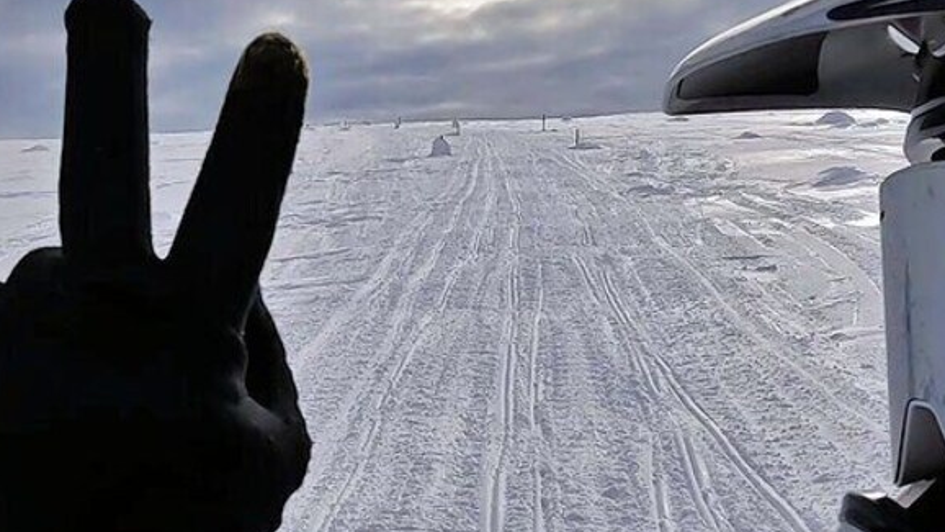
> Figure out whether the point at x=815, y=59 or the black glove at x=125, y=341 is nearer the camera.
black glove at x=125, y=341
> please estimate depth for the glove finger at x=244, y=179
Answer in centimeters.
59.1
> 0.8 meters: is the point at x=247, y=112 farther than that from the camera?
no
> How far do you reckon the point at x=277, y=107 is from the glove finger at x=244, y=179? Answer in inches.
1.1
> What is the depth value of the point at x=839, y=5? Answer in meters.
0.623
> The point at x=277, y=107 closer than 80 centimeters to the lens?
yes
